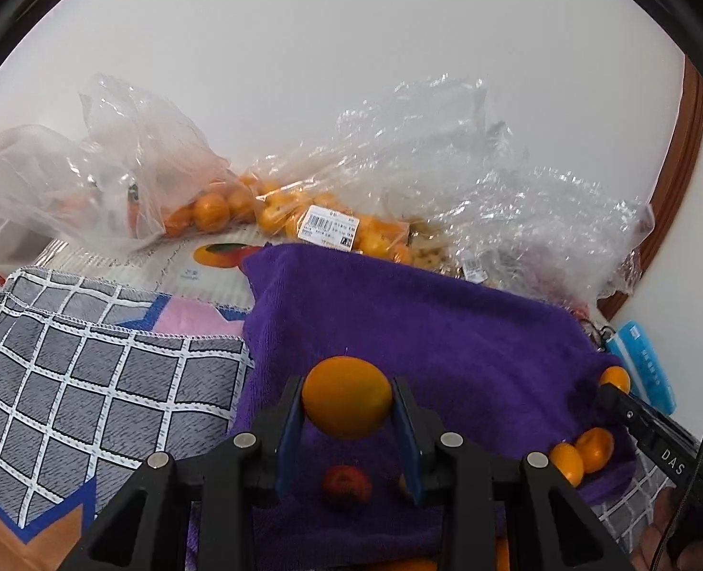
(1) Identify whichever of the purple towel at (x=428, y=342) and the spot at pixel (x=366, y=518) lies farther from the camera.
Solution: the purple towel at (x=428, y=342)
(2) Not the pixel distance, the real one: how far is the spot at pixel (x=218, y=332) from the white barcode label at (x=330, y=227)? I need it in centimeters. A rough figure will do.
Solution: approximately 14 cm
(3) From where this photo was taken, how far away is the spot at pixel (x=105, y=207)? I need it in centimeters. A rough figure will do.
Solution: approximately 18 cm
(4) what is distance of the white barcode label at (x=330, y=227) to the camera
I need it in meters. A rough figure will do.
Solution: approximately 0.28 m
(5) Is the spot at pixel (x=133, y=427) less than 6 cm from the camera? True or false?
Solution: false
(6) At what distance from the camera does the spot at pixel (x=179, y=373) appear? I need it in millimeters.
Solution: approximately 150 mm
